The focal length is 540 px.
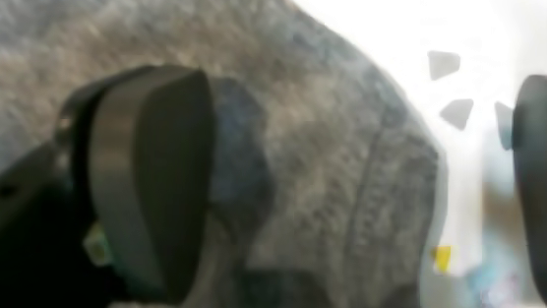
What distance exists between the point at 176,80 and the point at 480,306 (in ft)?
0.26

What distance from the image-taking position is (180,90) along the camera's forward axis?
9.0 cm

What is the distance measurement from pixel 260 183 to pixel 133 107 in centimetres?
3.4

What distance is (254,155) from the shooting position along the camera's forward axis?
0.346ft

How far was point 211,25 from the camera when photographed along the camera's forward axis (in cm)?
10.6

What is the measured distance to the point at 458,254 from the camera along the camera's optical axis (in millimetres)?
114

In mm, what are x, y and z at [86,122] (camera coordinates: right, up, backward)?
(-26, 4, -82)

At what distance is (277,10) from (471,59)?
4.2 centimetres

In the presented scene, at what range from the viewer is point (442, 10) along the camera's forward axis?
111 millimetres

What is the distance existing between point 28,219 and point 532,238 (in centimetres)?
7.5

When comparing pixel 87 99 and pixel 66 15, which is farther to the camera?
pixel 66 15

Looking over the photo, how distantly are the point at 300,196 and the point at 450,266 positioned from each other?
1.54 inches

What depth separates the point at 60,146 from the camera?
0.08m

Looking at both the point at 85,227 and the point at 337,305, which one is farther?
the point at 337,305

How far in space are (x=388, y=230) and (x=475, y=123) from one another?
1.32 inches

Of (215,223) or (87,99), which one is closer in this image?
(87,99)

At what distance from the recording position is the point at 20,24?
0.389ft

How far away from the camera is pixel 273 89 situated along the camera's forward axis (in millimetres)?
103

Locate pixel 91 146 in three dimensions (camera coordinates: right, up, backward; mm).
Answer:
(-24, 1, -78)

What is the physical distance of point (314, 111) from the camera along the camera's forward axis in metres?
0.10

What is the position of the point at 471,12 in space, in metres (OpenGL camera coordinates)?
(0.042, 0.030, -0.109)
